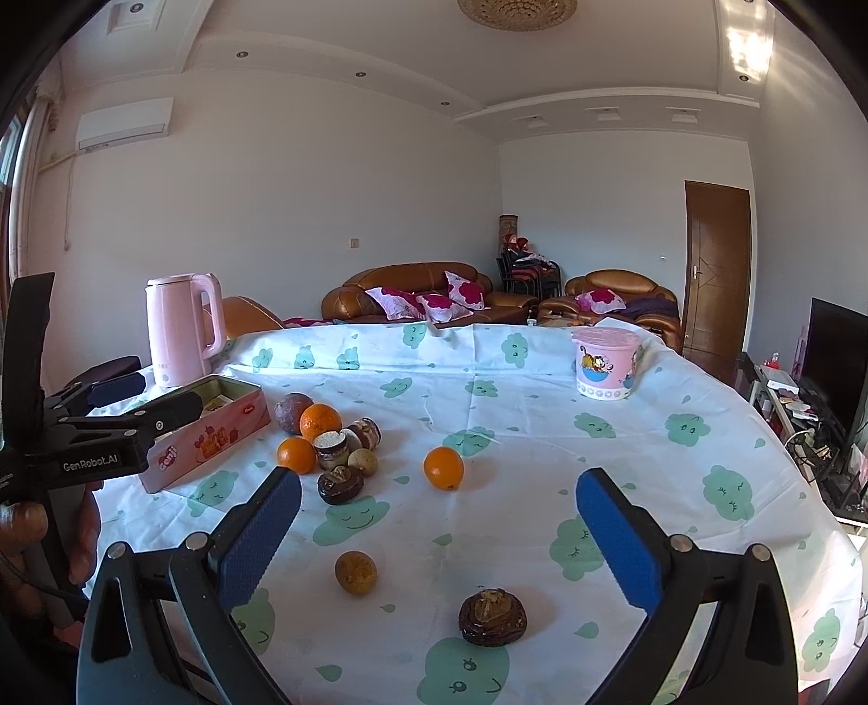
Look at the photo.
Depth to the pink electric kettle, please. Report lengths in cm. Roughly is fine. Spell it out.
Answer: fifty centimetres
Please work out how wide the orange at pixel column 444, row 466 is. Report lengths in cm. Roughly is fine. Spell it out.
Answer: three centimetres
